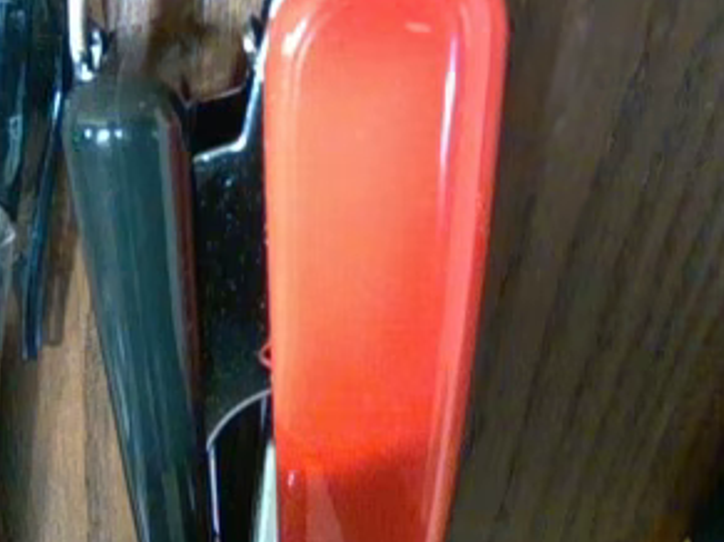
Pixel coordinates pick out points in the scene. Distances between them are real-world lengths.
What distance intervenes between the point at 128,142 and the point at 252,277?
1.6cm

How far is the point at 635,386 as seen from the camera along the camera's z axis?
0.303ft

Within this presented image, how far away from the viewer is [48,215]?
7.1 centimetres

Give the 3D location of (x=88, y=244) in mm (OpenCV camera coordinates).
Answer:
(-23, -2, 66)

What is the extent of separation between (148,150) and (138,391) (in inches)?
0.87

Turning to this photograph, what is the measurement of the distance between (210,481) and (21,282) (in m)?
0.026

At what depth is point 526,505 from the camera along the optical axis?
9.9 centimetres

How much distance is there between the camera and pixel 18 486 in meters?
0.089

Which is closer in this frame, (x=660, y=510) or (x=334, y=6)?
(x=334, y=6)

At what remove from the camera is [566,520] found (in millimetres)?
101

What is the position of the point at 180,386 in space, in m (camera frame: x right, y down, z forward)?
(-0.016, 0.010, 0.071)

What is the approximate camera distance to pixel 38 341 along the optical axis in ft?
0.262

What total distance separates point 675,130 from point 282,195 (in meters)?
0.042

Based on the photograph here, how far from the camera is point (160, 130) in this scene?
0.062 metres

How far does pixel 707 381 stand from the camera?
0.093 meters

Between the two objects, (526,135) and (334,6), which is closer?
(334,6)

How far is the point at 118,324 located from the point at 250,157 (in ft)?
0.060

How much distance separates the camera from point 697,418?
9.6 centimetres

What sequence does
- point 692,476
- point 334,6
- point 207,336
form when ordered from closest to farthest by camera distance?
1. point 334,6
2. point 207,336
3. point 692,476

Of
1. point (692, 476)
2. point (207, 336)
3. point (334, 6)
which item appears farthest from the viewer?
point (692, 476)

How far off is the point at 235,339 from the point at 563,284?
0.035 metres

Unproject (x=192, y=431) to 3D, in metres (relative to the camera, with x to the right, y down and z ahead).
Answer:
(-0.016, 0.015, 0.073)
